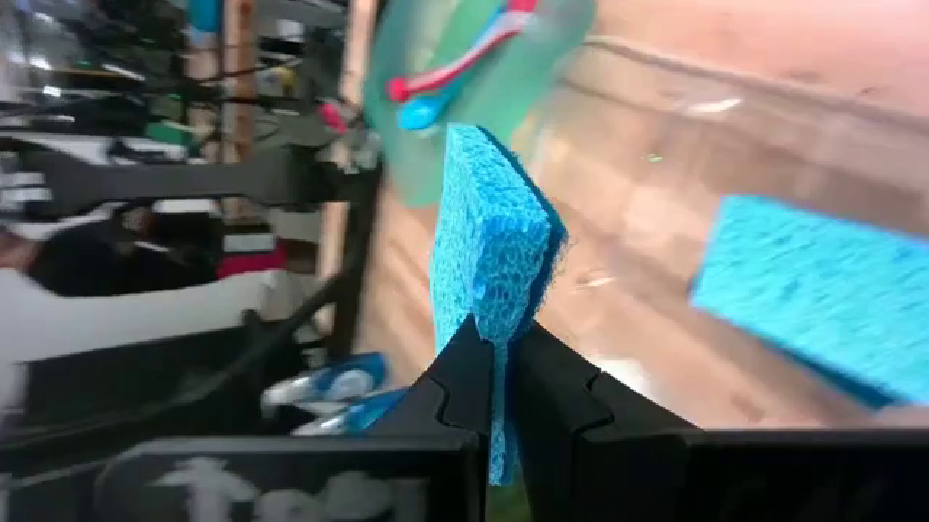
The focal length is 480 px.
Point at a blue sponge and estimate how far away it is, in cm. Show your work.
Position in the image: (815, 277)
Endpoints: (805, 358), (853, 221)
Apparent size = √((853 - 805)² + (358 - 221)²) = 145 px
Actual size ≈ 6.4 cm
Distance from the camera = focal length · actual size / apparent size = 480 · 6.4 / 145 = 21.2 cm
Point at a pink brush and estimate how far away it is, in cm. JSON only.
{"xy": [514, 23], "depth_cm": 38.5}
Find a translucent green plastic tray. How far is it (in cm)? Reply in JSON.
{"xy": [430, 28], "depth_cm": 51.6}
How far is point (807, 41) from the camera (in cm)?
25.1
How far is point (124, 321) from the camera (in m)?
3.391
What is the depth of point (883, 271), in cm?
18.7
